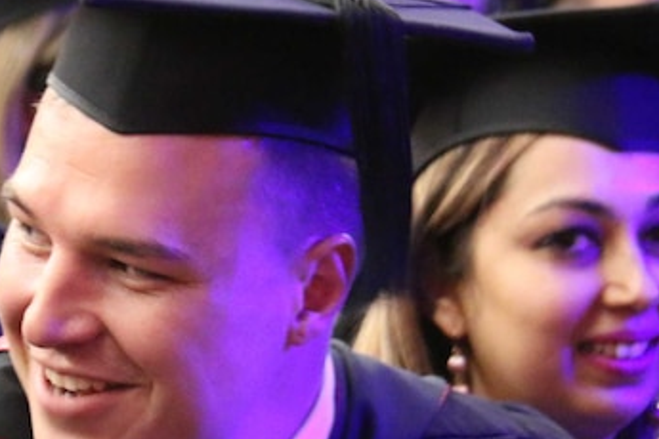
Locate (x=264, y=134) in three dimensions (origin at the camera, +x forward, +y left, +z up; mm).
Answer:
(1926, 62, 81)

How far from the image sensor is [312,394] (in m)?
2.03

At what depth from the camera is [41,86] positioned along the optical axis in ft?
11.8

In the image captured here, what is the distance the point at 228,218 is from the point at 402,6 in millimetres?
296

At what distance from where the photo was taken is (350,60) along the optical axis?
1.93 meters

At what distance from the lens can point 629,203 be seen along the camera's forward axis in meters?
2.53

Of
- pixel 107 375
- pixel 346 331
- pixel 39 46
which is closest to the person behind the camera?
pixel 107 375

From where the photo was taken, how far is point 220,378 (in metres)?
1.89

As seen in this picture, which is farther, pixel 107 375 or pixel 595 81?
pixel 595 81

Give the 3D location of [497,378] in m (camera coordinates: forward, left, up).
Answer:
(2.62, -0.22, -0.21)

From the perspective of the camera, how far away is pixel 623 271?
2521mm

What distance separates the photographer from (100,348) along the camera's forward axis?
1.87 m

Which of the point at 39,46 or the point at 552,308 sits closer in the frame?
the point at 552,308

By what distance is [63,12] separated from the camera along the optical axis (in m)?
3.64

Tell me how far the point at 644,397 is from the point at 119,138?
96 centimetres

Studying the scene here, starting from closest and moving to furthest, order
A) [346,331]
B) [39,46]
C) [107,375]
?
[107,375], [346,331], [39,46]

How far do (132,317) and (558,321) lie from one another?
0.81m

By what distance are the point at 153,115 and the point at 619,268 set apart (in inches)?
32.9

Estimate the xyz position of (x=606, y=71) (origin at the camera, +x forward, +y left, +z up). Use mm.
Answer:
(2580, -350, 187)

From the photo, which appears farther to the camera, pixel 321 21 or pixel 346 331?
pixel 346 331

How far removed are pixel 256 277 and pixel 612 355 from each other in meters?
0.77

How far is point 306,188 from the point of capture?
1.97m

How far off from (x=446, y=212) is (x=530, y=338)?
0.66 ft
